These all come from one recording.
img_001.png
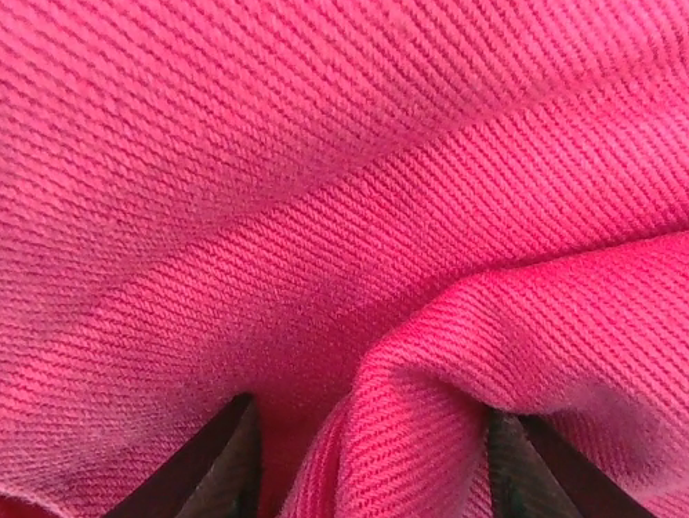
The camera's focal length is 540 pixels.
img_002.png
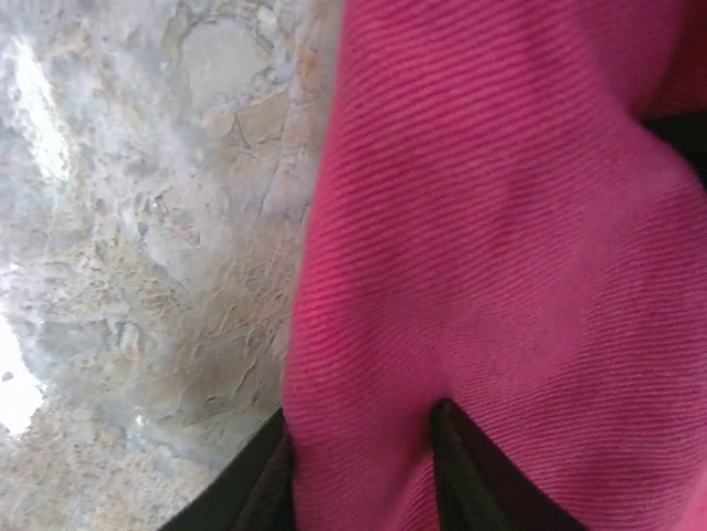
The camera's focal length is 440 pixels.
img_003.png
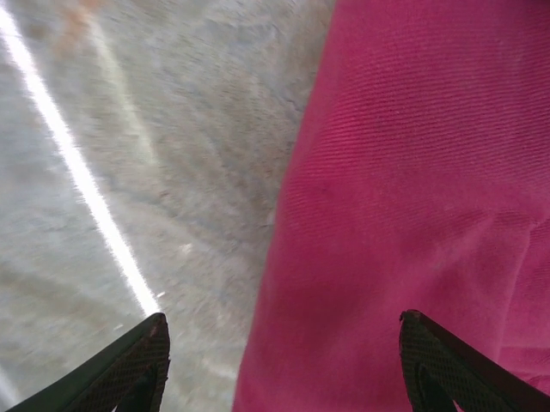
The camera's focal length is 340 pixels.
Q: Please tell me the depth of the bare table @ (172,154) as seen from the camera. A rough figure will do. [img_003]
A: Around 136 mm
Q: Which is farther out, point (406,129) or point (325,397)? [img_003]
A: Point (325,397)
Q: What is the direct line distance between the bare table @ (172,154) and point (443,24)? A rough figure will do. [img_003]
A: Around 103 mm
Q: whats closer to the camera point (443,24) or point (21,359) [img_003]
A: Point (443,24)
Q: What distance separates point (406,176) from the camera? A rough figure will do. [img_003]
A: Around 109 mm
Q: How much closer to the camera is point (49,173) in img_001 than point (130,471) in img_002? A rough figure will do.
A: 25 mm
